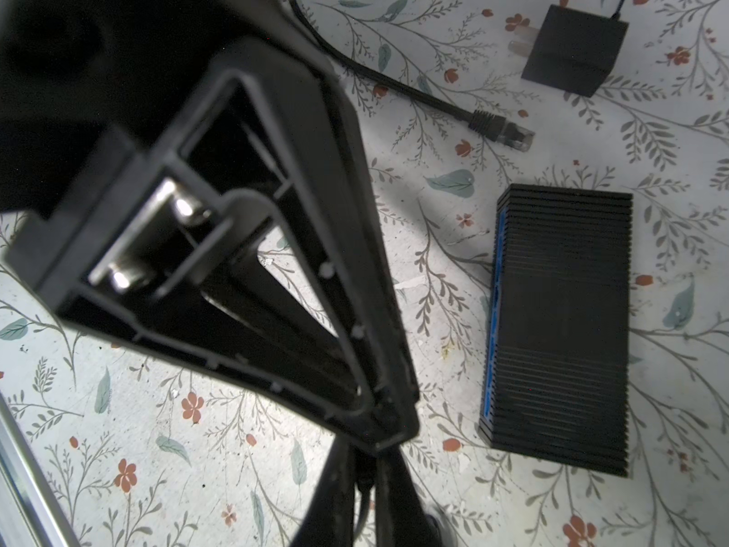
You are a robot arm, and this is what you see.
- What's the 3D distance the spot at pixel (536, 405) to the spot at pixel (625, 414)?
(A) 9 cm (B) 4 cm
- (B)
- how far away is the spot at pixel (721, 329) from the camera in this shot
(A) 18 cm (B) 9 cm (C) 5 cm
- (A)
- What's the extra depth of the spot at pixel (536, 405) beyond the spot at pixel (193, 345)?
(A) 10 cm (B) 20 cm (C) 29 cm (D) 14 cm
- (A)
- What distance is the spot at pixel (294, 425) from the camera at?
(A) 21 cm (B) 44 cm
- (A)
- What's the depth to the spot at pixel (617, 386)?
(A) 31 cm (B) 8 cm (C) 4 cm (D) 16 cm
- (D)
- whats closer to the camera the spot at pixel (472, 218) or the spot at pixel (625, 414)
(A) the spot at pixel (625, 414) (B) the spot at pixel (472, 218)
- (A)
